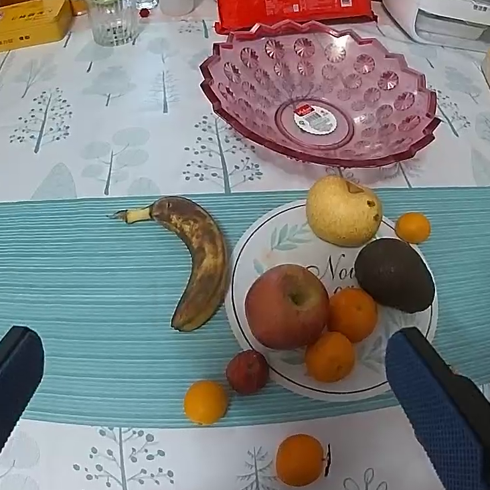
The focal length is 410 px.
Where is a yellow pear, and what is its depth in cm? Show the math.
Pixel: (344, 212)
Edges: (306, 197), (378, 228)
Size in the image = √((378 − 306)² + (228 − 197)²) = 78 px
Physical size ≈ 7.1 cm
Depth = focal length × physical size ÷ size in the image = 410 × 7.1 ÷ 78 = 37.3 cm
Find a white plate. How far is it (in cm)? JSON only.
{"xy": [280, 236], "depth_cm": 39.4}
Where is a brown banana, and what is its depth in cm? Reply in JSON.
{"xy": [180, 215], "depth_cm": 37.7}
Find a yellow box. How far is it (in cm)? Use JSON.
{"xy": [35, 22], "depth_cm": 59.5}
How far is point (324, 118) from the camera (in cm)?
48.9
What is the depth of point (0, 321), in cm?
34.0
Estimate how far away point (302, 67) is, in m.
0.52
